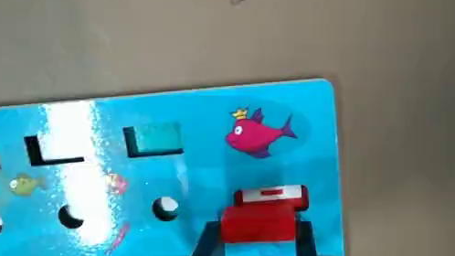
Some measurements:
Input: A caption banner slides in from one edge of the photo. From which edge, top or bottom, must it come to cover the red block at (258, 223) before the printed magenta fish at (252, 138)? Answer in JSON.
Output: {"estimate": "bottom"}
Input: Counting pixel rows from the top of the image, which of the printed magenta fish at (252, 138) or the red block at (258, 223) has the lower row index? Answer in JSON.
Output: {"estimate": "the printed magenta fish"}
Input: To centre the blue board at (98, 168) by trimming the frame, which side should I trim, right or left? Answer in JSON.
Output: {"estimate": "right"}
